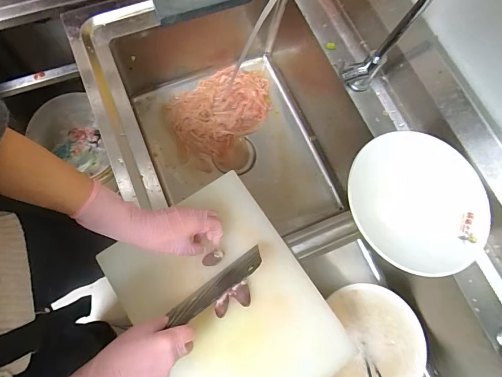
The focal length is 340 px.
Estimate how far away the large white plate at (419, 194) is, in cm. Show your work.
Edges: (419, 132), (419, 276)
Real size ≈ 23.9 cm
Apparent size = 276 - 132 = 144 px
Distance = focal length × real size / apparent size = 340 × 23.9 / 144 = 56.4 cm
